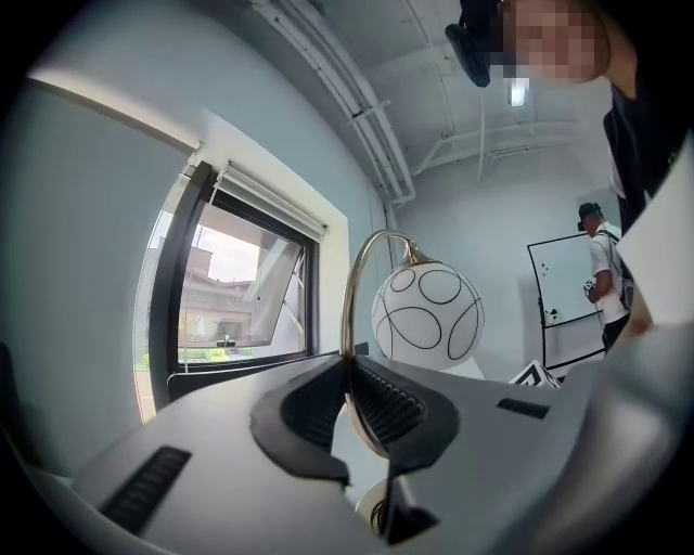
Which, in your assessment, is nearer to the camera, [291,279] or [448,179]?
[291,279]

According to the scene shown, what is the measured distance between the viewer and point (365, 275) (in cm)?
114.0

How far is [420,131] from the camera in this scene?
5.845 ft

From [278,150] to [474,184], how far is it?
260.9 cm

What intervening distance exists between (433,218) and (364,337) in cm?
194.0

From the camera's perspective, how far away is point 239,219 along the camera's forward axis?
2.366 feet

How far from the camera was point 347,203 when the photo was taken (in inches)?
42.19

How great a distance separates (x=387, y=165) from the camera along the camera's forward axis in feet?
5.272

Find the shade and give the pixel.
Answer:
[426,315]

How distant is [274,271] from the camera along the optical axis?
982 millimetres

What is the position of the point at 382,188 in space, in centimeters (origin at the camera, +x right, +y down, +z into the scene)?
(45.2, -117.1, 196.3)

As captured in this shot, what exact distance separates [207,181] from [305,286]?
760 millimetres

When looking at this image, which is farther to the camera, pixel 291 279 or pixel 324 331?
pixel 291 279

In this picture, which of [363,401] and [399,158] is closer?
[363,401]

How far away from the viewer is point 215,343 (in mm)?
716

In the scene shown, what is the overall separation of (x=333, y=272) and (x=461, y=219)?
1.972 m

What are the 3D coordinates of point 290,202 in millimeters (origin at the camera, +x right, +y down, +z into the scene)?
(-312, -409, 816)

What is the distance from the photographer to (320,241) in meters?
1.071

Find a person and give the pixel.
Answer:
[600, 271]
